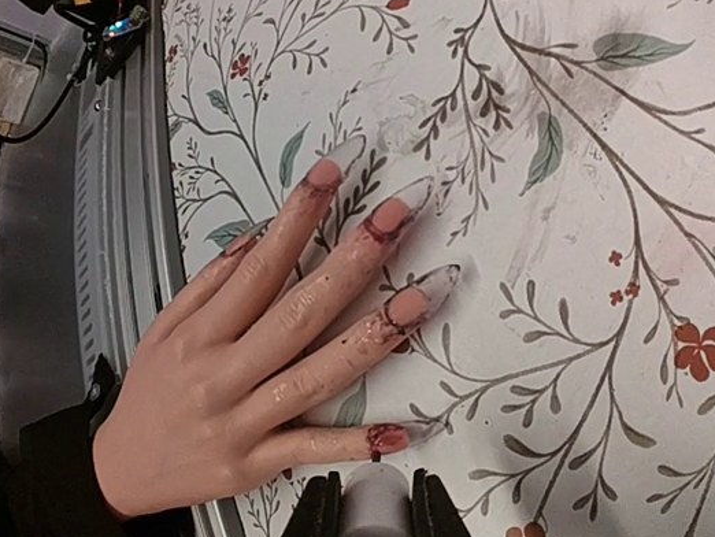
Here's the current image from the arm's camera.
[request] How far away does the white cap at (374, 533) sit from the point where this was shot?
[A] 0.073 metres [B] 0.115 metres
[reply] [A]
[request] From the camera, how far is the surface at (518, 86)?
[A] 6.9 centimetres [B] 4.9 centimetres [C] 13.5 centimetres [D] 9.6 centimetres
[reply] [C]
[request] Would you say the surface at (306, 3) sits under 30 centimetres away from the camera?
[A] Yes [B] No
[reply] [A]
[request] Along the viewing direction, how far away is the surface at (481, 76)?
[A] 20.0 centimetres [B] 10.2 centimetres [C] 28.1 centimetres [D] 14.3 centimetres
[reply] [D]
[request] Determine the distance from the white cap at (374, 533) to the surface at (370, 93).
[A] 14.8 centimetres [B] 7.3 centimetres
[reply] [A]
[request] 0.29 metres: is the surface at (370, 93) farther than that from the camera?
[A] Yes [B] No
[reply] [B]
